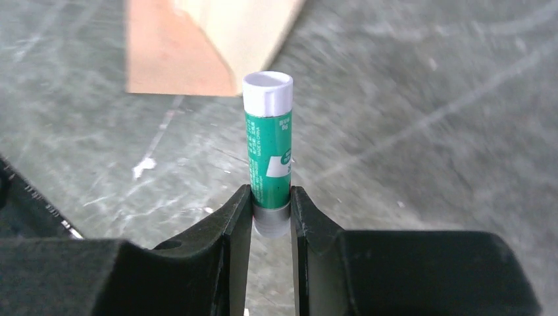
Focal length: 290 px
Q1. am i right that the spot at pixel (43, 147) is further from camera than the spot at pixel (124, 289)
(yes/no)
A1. yes

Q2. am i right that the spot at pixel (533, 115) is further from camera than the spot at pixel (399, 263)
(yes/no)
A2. yes

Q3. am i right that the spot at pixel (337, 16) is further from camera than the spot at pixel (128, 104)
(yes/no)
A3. no

